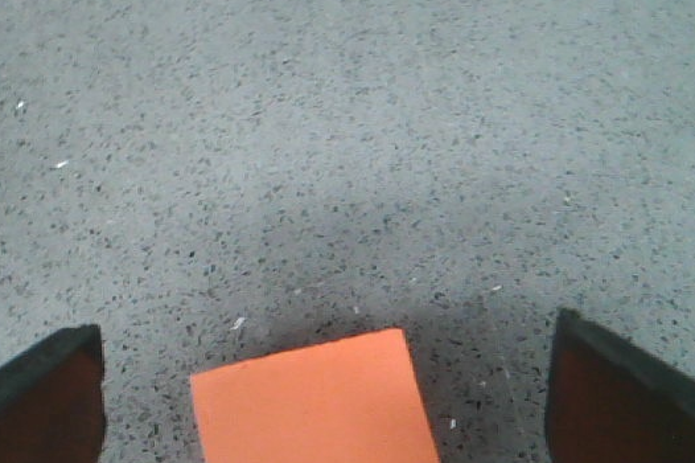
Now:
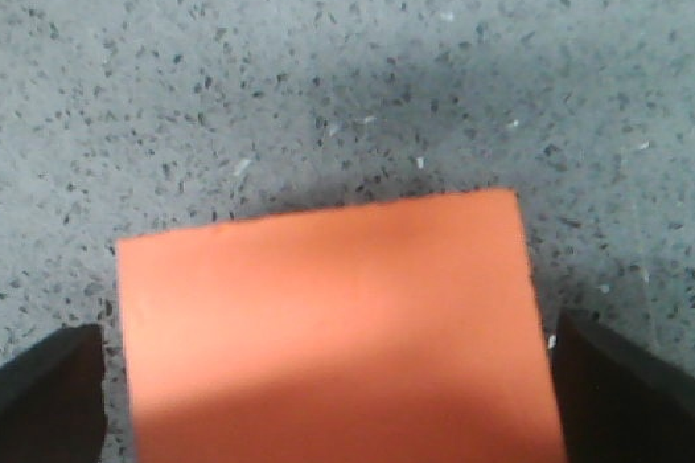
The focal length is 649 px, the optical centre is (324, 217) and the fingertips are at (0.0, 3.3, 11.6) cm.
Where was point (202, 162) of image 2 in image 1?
[213, 321]
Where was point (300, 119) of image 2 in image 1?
[275, 287]
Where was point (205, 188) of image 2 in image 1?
[215, 339]
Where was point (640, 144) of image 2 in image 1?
[494, 287]
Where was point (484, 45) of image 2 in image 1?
[389, 231]
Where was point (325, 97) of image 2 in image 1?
[291, 271]
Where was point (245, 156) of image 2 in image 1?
[241, 315]
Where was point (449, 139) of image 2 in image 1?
[373, 293]
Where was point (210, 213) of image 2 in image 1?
[221, 356]
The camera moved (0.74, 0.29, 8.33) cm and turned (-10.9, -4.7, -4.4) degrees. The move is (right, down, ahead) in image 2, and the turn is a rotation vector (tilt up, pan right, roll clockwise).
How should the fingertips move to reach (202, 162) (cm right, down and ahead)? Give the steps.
Same point in image 1: (213, 321)
Lens distortion: small
With the camera's turn undone = (213, 321) rotated by (10.9, 4.7, 4.4) degrees = (265, 190)
Parallax in x = 265 − 202 = 63 px
Pixels from centre = 265 − 324 = -59 px
Depth = (focal length × move right − pixels from centre × move ahead) ÷ parallax = (649 × 0.74 − (-59) × 8.33) ÷ 63 = (480.26 − (-491.47)) ÷ 63 = 971.73 ÷ 63 = 15.4 cm
Right of the camera = (x − centre x) × depth ÷ focal length = (202 − 324) × 15.4 ÷ 649 = -2.9 cm
Down from the camera = (y − centre y) × depth ÷ focal length = (162 − 217) × 15.4 ÷ 649 = -1.3 cm
Offset = (right, down, depth) − fingertips = (-2.9, -1.3, 15.4) − (0.0, 3.3, 11.6) = (-2.9, -4.6, 3.8) cm
Between the fingers? no
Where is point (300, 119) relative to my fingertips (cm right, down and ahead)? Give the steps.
Same point in image 1: (275, 287)
Lens distortion: small
With the camera's turn undone = (275, 287) rotated by (10.9, 4.7, 4.4) degrees = (328, 161)
Parallax in y = 161 − 119 = 42 px
Pixels from centre = 161 − 217 = -56 px
Depth = (focal length × move down − pixels from centre × move ahead) ÷ parallax = (649 × 0.29 − (-56) × 8.33) ÷ 42 = (188.21 − (-466.48)) ÷ 42 = 654.69 ÷ 42 = 15.6 cm
Right of the camera = (x − centre x) × depth ÷ focal length = (300 − 324) × 15.6 ÷ 649 = -0.6 cm
Down from the camera = (y − centre y) × depth ÷ focal length = (119 − 217) × 15.6 ÷ 649 = -2.4 cm
Offset = (right, down, depth) − fingertips = (-0.6, -2.4, 15.6) − (0.0, 3.3, 11.6) = (-0.6, -5.7, 4.0) cm
Between the fingers? no
